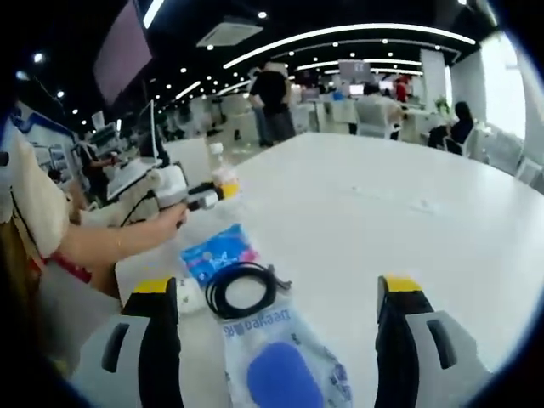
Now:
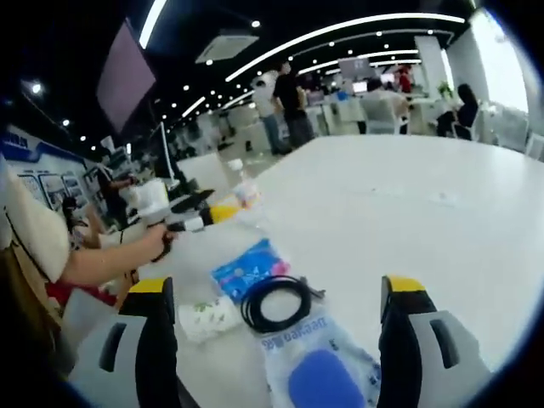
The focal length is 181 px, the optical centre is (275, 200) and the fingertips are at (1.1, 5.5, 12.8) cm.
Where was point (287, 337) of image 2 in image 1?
[248, 325]
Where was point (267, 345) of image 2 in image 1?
[228, 332]
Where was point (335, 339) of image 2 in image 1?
[297, 333]
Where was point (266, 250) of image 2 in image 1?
[237, 236]
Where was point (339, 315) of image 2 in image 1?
[305, 309]
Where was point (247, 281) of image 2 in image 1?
[215, 266]
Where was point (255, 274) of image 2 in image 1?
[223, 258]
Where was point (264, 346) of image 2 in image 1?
[225, 332]
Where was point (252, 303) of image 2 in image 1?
[218, 287]
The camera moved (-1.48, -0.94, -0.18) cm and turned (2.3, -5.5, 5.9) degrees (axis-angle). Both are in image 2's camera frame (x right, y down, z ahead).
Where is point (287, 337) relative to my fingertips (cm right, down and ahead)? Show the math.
In image 1: (248, 325)
Lens distortion: too large to triangulate
Depth by eye ≈ 18.2 cm
Right of the camera ≈ 1.5 cm
Down from the camera ≈ 17.7 cm
From the fingertips = (right, down, depth) - fingertips = (1.5, 17.7, 18.2) - (1.1, 5.5, 12.8) = (0.4, 12.2, 5.4) cm
Would closing now pinch that exact spot? no
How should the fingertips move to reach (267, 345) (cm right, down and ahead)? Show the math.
In image 1: (228, 332)
Lens distortion: too large to triangulate
Depth by eye ≈ 18.0 cm
Right of the camera ≈ -1.1 cm
Down from the camera ≈ 19.1 cm
From the fingertips = (right, down, depth) - fingertips = (-1.1, 19.1, 18.0) - (1.1, 5.5, 12.8) = (-2.2, 13.6, 5.2) cm
Would closing now pinch that exact spot? no
